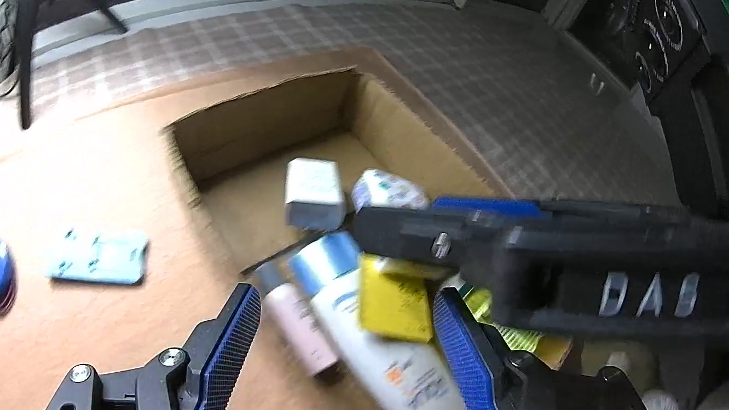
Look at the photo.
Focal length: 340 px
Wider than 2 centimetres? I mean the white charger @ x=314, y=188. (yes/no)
yes
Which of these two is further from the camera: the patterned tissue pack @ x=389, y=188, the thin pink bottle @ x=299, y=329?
patterned tissue pack
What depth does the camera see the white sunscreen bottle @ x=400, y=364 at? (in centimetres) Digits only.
16.3
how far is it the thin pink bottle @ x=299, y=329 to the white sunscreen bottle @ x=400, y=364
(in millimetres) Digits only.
59
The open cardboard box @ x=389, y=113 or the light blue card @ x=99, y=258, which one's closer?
light blue card
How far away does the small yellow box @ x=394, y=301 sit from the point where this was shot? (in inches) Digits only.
7.2
